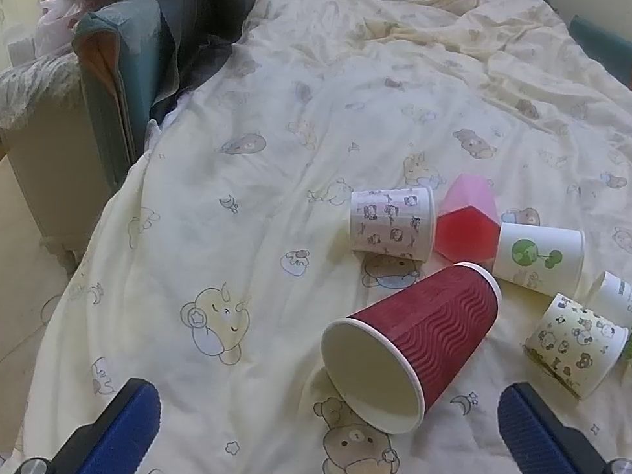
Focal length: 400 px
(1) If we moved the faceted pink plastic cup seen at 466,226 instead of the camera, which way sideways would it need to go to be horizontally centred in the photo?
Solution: left
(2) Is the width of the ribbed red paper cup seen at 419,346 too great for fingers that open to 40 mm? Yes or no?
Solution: yes
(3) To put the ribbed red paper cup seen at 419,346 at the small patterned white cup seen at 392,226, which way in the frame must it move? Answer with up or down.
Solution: up
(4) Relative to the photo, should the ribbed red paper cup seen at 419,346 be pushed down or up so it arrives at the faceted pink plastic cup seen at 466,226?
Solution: up
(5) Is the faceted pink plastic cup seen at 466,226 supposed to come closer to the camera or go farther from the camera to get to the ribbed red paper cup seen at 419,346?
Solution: closer
